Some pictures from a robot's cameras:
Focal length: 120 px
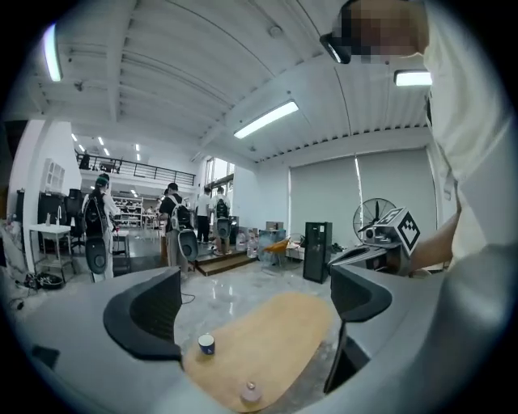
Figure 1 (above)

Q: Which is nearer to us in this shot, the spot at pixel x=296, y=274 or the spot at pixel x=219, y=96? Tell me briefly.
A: The spot at pixel x=219, y=96 is closest.
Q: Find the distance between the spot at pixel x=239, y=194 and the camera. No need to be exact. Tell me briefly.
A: That's 15 feet.
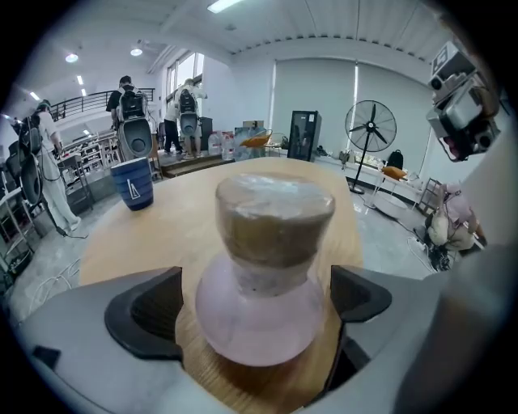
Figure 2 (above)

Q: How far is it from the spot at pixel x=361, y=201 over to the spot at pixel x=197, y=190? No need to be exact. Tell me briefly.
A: Roughly 6 feet.
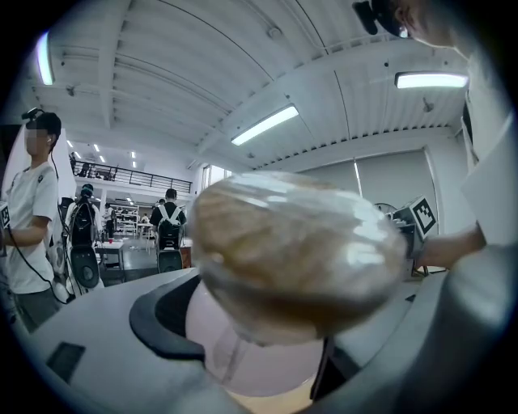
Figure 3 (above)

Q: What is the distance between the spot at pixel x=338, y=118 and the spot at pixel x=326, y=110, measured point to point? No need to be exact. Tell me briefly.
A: Estimated: 1 foot.
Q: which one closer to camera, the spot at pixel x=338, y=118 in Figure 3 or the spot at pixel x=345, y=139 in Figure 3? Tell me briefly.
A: The spot at pixel x=338, y=118 in Figure 3 is closer.
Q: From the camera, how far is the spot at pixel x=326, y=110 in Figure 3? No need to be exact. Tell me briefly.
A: 5 feet, roughly.
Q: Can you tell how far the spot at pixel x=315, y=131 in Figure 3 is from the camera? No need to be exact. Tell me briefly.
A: About 7 feet.
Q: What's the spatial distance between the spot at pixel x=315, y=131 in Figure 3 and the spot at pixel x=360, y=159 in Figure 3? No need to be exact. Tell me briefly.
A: Best guess: 4 feet.
